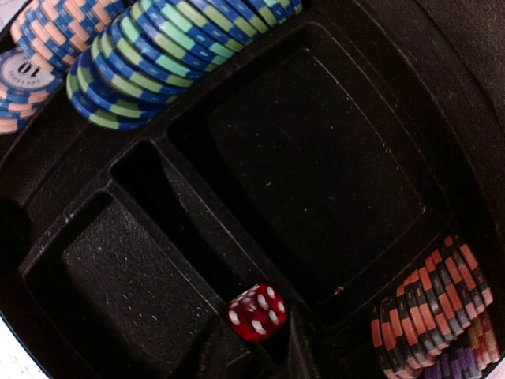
claw alignment to the chip near (99,92) (metres; positive means right and up): -0.049, 0.084
fingertip aim correction toward the small red die (metres; use signs: + is right and up): 0.000, 0.010
depth reading for the chip near (99,92) (metres): 0.071
